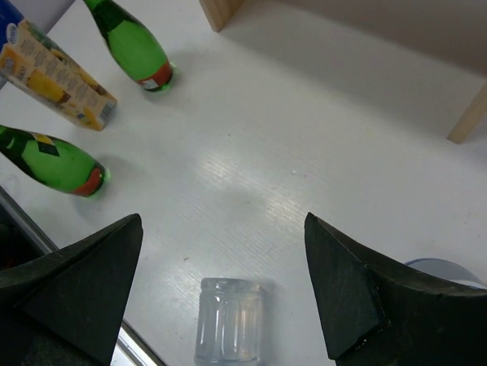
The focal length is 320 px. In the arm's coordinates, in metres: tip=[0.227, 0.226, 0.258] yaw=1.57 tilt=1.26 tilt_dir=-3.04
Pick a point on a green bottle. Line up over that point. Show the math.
Green bottle: at (53, 161)
Where the gripper would land: (295, 272)
Offset right in the image ~ -0.285 m
Offset up in the image ~ 0.133 m
Image right, in the arm's axes = (cos(yaw), sin(yaw)) = (cos(1.57), sin(1.57)) = (0.001, 1.000)
Image up, in the arm's axes = (-sin(yaw), cos(yaw)) = (-1.000, 0.001)
Move = offset right * image right + offset up * image up = -0.285 * (0.001, 1.000) + 0.133 * (-1.000, 0.001) = (-0.133, -0.285) m
Goal = tip + move = (0.227, 0.226) + (-0.133, -0.285) = (0.094, -0.059) m
Length of the move = sqrt((-0.133)**2 + (-0.285)**2) = 0.315 m
Lined up already (within 0.02 m)? 0.315 >= 0.02, so no
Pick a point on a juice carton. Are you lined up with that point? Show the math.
Juice carton: at (4, 41)
Where the gripper would land: (295, 272)
Offset right in the image ~ -0.290 m
Offset up in the image ~ 0.245 m
Image right, in the arm's axes = (cos(yaw), sin(yaw)) = (cos(1.57), sin(1.57)) = (0.001, 1.000)
Image up, in the arm's axes = (-sin(yaw), cos(yaw)) = (-1.000, 0.001)
Move = offset right * image right + offset up * image up = -0.290 * (0.001, 1.000) + 0.245 * (-1.000, 0.001) = (-0.245, -0.290) m
Goal = tip + move = (0.227, 0.226) + (-0.245, -0.290) = (-0.018, -0.064) m
Length of the move = sqrt((-0.245)**2 + (-0.290)**2) = 0.380 m
Lined up (within 0.02 m)? 0.380 >= 0.02, so no
